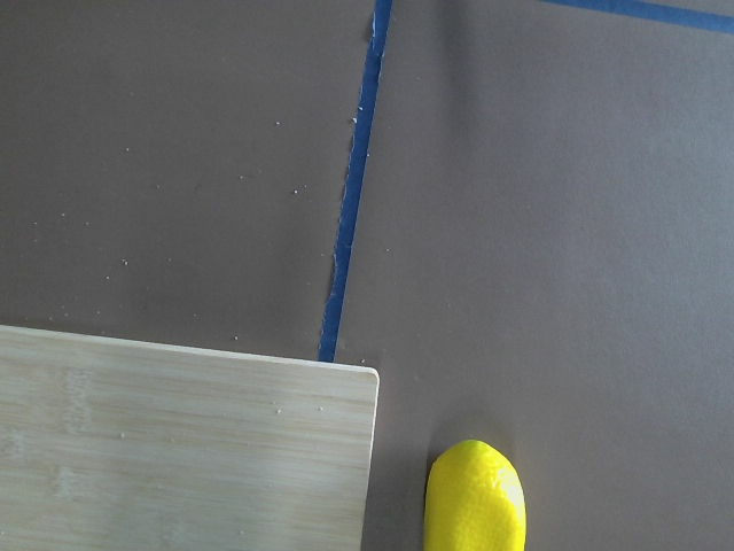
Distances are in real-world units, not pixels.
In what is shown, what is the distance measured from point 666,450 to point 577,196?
0.164m

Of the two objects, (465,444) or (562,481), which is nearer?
(465,444)

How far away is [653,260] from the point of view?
1.059 feet

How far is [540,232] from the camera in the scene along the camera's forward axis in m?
0.322

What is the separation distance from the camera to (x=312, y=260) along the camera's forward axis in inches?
12.66

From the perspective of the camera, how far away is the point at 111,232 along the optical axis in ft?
1.055

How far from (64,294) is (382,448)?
0.213 metres

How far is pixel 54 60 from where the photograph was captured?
322mm

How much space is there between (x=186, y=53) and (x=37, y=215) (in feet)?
0.439

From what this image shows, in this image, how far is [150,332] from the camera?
0.320 m

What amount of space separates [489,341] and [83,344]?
9.36 inches

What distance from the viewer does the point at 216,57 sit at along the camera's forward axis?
1.059ft

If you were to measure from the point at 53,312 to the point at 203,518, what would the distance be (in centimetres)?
15.2

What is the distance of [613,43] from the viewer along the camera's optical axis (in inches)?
12.75

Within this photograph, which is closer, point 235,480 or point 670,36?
point 235,480

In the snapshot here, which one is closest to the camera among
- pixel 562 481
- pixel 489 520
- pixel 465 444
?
pixel 489 520

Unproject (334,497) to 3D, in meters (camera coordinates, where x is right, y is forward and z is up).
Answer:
(-0.020, 0.306, -0.129)

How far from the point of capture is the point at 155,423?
0.996 feet

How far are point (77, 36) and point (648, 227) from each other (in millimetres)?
367

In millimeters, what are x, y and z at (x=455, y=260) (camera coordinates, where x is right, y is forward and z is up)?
(53, 322, 8)

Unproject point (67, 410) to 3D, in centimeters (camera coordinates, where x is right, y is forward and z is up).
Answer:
(-17.2, 30.3, -7.8)

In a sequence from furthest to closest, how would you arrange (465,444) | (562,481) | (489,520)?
(562,481), (465,444), (489,520)
